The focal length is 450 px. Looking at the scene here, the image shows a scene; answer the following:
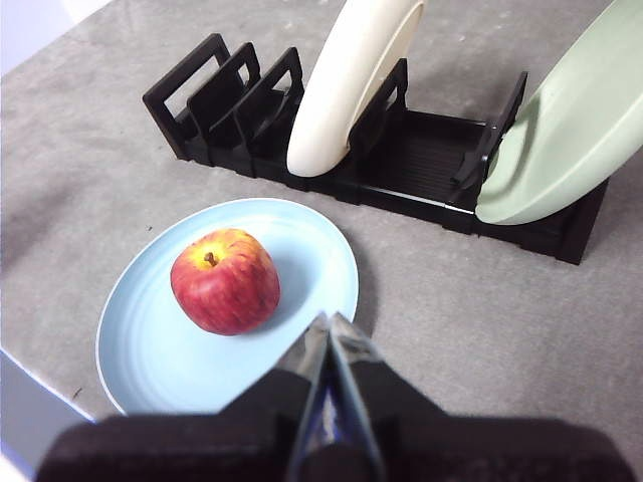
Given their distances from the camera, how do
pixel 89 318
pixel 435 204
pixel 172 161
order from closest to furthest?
pixel 435 204 < pixel 89 318 < pixel 172 161

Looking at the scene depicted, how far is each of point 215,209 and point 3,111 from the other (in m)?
0.463

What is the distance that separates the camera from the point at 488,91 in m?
0.465

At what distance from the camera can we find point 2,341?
38.8cm

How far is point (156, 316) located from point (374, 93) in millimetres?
250

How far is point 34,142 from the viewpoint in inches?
22.70

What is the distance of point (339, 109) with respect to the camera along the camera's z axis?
298 millimetres

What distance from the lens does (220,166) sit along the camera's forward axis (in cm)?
47.3

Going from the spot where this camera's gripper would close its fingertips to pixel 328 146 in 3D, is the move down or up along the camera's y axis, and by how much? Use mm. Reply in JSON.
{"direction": "up", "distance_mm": 93}

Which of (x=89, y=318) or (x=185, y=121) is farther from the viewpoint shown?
(x=185, y=121)

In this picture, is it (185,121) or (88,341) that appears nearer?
(88,341)

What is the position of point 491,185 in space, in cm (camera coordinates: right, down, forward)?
(13.0, -4.4, 36.4)

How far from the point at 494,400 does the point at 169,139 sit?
15.30 inches

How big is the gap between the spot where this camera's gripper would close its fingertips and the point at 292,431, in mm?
63

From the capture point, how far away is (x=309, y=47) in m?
0.589

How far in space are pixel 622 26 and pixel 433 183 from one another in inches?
6.73

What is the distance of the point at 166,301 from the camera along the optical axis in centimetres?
37.1

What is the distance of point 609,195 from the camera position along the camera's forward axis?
0.359 meters

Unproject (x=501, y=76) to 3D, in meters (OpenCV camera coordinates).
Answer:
(0.180, -0.171, 0.476)

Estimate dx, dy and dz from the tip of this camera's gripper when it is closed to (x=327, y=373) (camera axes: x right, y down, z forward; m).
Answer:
(-0.001, 0.007, -0.023)

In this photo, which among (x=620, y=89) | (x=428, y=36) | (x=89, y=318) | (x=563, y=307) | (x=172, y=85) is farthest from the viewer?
(x=428, y=36)

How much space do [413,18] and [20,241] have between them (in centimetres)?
43.0

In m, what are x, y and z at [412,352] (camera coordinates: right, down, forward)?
(0.057, 0.078, 0.312)

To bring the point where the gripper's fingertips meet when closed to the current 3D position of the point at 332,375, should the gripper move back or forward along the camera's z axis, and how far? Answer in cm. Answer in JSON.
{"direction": "back", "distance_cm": 2.3}

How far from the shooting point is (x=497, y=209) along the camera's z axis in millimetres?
318

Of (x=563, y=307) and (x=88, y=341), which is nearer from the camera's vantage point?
(x=563, y=307)

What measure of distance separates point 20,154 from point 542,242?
0.596 m
